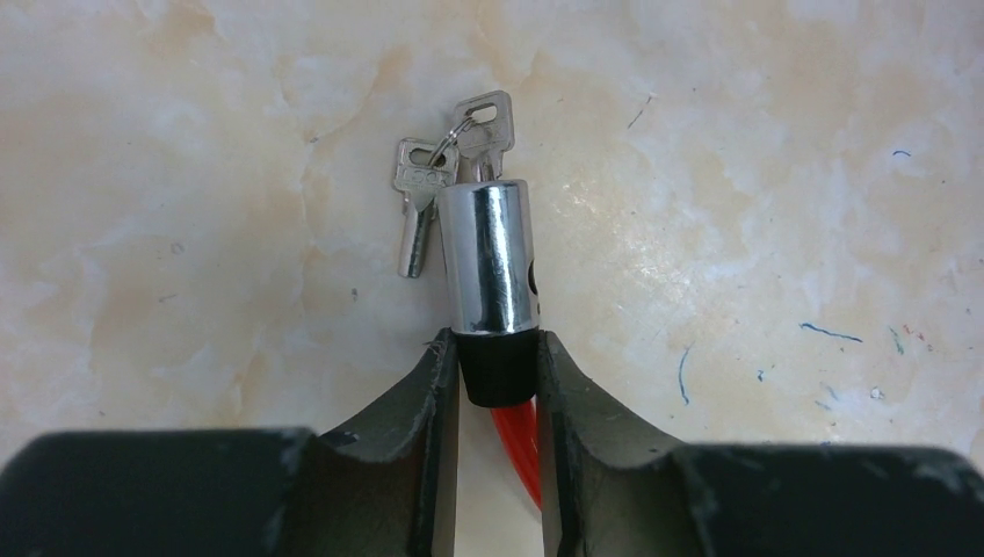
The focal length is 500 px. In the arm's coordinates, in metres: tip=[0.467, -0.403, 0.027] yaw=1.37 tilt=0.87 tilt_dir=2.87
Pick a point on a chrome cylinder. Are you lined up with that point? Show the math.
Chrome cylinder: at (483, 209)
Where the gripper would land if lowered straight down: (500, 343)
Offset right in the image ≈ -0.006 m
Offset up in the image ≈ 0.036 m
Image right, in the arm's axes = (cos(yaw), sin(yaw)) = (cos(1.37), sin(1.37)) = (0.199, 0.980)
Image up, in the arm's axes = (-sin(yaw), cos(yaw)) = (-0.980, 0.199)
Move = offset right × image right + offset up × image up = -0.006 × (0.199, 0.980) + 0.036 × (-0.980, 0.199) = (-0.036, 0.001) m
New position = tip + move = (0.467, -0.403) + (-0.036, 0.001) = (0.431, -0.402) m
Distance to move = √((-0.036)² + 0.001²) = 0.036 m
Lined up (within 0.02 m)? 0.036 ≥ 0.02, so no
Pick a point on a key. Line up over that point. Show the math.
Key: at (418, 180)
Where the gripper would land if lowered straight down: (500, 343)
Offset right in the image ≈ -0.025 m
Offset up in the image ≈ 0.048 m
Image right, in the arm's axes = (cos(yaw), sin(yaw)) = (cos(1.37), sin(1.37)) = (0.199, 0.980)
Image up, in the arm's axes = (-sin(yaw), cos(yaw)) = (-0.980, 0.199)
Move = offset right × image right + offset up × image up = -0.025 × (0.199, 0.980) + 0.048 × (-0.980, 0.199) = (-0.052, -0.015) m
New position = tip + move = (0.467, -0.403) + (-0.052, -0.015) = (0.415, -0.418) m
Distance to move = √((-0.052)² + (-0.015)²) = 0.054 m
Lined up already (within 0.02 m)? 0.054 ≥ 0.02, so no
